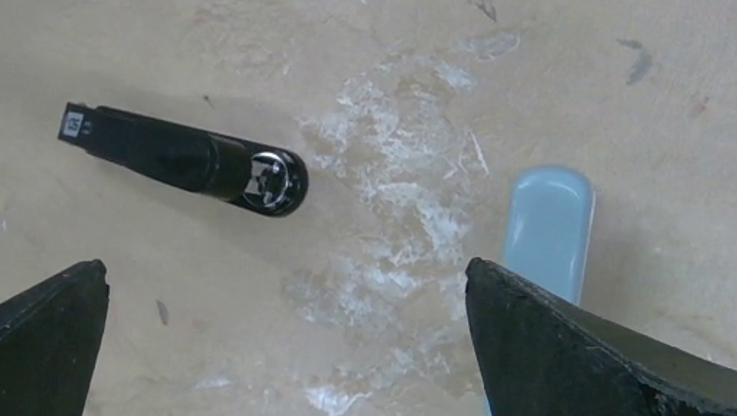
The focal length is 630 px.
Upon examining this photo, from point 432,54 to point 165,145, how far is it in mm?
136

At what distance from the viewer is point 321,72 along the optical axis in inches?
13.01

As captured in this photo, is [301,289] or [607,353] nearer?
[607,353]

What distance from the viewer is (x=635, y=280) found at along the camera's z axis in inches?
10.80

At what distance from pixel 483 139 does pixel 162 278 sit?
0.19 m

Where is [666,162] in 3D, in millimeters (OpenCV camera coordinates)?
(121, -19, 274)

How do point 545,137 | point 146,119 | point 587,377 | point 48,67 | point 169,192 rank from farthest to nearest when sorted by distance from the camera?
point 48,67, point 169,192, point 146,119, point 545,137, point 587,377

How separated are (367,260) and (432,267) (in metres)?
0.03

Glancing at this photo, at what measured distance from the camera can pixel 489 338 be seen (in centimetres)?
13.4

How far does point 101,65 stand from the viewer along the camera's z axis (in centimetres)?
38.2

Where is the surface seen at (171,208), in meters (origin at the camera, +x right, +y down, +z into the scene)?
(-0.115, 0.000, 0.355)

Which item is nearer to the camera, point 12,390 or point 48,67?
point 12,390

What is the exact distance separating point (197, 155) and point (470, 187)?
0.414ft

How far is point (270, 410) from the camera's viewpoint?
1.061 feet

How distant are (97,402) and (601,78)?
1.064ft

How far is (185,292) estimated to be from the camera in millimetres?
347

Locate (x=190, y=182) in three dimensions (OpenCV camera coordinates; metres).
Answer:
(-0.081, -0.011, 0.275)

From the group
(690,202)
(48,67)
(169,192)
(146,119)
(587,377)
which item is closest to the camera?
(587,377)

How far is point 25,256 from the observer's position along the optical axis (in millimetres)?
391

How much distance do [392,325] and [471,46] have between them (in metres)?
0.14

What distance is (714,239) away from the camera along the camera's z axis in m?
0.27

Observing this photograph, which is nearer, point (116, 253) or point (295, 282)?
point (295, 282)

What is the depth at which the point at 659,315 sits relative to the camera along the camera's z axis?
0.887 feet
